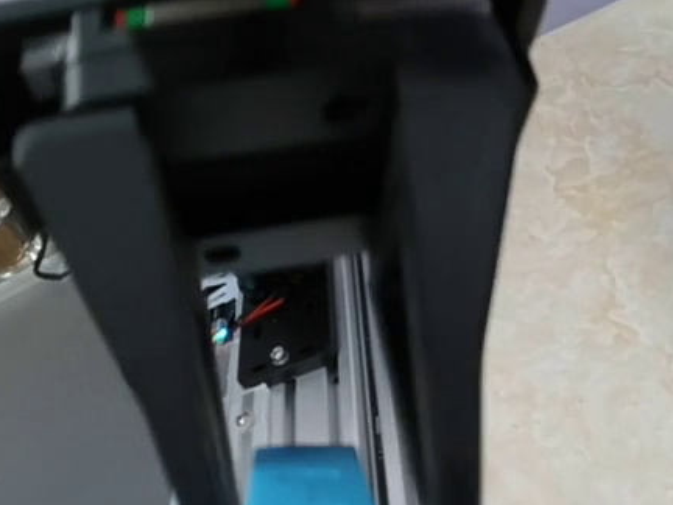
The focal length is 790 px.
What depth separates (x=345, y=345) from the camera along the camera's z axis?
1.620 ft

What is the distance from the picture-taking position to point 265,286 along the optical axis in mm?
559

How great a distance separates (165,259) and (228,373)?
1.411ft

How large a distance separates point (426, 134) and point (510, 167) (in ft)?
0.045

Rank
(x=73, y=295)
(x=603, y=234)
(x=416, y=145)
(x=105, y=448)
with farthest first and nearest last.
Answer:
(x=73, y=295) → (x=105, y=448) → (x=603, y=234) → (x=416, y=145)

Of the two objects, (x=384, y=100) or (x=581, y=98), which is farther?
(x=581, y=98)

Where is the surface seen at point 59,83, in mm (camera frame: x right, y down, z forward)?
(-46, -29, 127)

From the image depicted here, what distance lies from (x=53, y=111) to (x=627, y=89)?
1.597 ft

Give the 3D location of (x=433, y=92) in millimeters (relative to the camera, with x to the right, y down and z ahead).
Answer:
(14, -24, 116)

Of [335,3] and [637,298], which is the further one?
[637,298]

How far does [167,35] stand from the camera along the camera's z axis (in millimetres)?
119

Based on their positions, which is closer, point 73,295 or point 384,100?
point 384,100

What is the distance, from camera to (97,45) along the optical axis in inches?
4.64

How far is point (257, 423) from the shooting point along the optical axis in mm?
480

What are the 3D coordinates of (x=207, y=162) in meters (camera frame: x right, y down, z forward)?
(-0.024, -0.017, 0.145)

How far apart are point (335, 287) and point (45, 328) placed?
0.318 meters

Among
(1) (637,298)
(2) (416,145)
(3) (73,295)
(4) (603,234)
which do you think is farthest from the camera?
(3) (73,295)

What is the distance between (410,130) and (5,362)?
26.61 inches

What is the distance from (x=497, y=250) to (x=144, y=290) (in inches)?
2.05

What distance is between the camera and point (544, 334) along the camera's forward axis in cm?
42.5

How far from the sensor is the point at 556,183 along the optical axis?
0.506 metres

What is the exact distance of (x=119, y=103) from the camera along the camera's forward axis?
0.115m

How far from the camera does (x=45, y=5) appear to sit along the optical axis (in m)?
0.123
